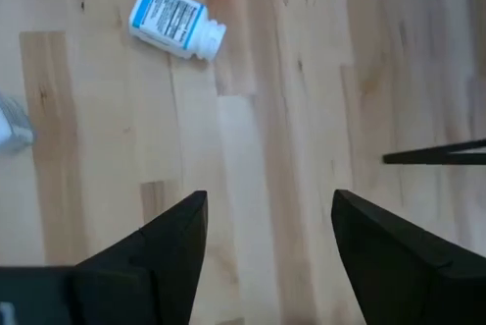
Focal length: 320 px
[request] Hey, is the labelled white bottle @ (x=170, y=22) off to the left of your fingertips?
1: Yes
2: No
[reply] 1
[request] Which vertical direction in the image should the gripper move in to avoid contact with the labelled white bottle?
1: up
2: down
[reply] 2
